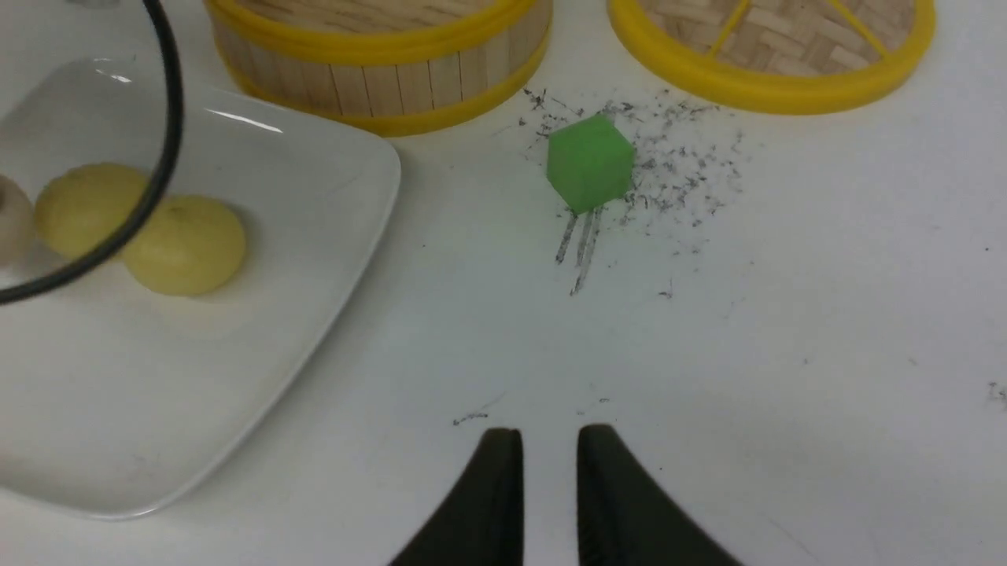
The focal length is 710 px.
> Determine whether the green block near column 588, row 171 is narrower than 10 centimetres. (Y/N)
Y
